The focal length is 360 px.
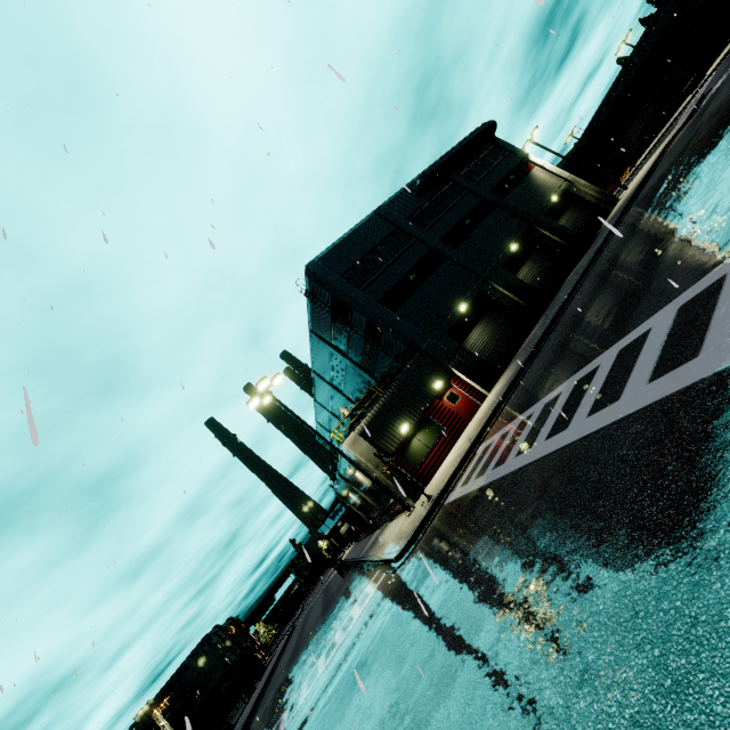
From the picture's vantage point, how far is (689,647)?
2.34 metres

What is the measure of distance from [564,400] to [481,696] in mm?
6191

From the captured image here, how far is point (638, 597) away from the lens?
2.96 metres

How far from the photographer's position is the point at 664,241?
32.2 feet

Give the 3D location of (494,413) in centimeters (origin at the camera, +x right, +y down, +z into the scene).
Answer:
(554, 207, 1562)

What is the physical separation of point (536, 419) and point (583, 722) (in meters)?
7.49

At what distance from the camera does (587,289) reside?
16438 millimetres

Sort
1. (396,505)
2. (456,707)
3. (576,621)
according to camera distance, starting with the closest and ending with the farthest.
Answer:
(576,621) → (456,707) → (396,505)

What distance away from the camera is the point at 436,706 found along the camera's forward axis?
4.60 m

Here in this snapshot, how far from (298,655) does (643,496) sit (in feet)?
91.8

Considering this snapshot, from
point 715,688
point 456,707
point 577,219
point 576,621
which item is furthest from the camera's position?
point 577,219

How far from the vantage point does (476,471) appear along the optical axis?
1192 centimetres

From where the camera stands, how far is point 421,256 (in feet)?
89.5

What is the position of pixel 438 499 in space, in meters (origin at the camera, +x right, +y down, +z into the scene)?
(2.77, 5.04, 13.72)

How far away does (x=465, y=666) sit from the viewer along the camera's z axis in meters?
4.59

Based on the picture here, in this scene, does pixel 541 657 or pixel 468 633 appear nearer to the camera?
pixel 541 657

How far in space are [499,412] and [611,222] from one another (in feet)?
59.7

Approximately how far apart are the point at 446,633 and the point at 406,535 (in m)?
8.84

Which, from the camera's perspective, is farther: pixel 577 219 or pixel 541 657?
pixel 577 219

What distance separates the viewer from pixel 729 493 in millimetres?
2832

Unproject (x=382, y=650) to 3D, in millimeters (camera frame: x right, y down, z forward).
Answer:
(395, 6385, 8156)

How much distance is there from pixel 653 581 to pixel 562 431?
4457mm

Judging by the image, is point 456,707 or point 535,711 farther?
point 456,707
